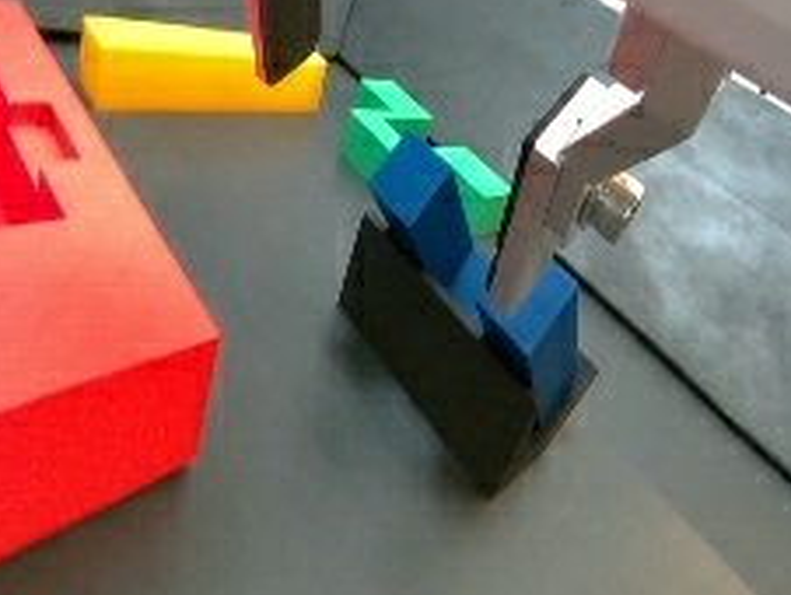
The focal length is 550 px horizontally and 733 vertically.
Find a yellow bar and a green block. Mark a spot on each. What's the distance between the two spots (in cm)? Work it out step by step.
Yellow bar: at (127, 64), depth ≈ 37.4 cm
Green block: at (484, 190), depth ≈ 43.9 cm
Difference across the image ≈ 26.7 cm
Depth difference = 43.9 - 37.4 = 6.5 cm
Distance = sqrt(difference across the image^2 + depth difference^2) = sqrt(26.7^2 + 6.5^2) = 27.5 cm
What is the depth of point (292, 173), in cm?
41.3
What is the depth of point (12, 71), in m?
0.257
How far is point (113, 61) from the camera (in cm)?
36.7
